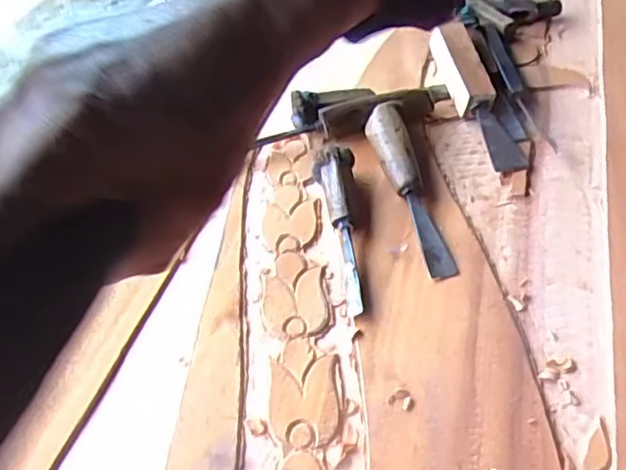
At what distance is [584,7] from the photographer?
782mm

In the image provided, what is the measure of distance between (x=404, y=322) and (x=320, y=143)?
0.248 meters

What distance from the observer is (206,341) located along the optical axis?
478mm

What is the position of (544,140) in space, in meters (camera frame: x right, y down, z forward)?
(0.239, -0.098, 0.610)

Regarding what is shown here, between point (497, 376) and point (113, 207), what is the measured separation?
323mm

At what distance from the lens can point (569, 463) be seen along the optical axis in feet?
1.278

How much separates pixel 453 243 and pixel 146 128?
1.217 ft

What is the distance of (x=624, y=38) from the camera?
0.731 metres

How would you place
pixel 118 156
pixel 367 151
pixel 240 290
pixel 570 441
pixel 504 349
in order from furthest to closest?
pixel 367 151 > pixel 240 290 > pixel 504 349 > pixel 570 441 > pixel 118 156

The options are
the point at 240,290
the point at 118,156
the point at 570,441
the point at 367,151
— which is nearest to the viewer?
the point at 118,156

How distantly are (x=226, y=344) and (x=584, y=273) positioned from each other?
0.303m

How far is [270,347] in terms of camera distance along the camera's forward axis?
0.467 m

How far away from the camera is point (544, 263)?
504 millimetres

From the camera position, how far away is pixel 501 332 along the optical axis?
460 mm

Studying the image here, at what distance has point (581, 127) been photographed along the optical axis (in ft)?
2.037

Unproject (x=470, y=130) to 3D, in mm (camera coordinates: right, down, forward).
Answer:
(170, -112, 635)

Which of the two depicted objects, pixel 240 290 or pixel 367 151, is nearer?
pixel 240 290

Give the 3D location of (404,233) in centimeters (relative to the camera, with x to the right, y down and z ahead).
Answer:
(8.3, -0.1, 53.4)

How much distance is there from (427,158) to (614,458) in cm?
32.1

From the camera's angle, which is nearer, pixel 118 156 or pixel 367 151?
pixel 118 156

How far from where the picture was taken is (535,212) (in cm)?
54.5

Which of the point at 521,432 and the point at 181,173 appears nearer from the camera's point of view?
the point at 181,173

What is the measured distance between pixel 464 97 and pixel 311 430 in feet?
1.297
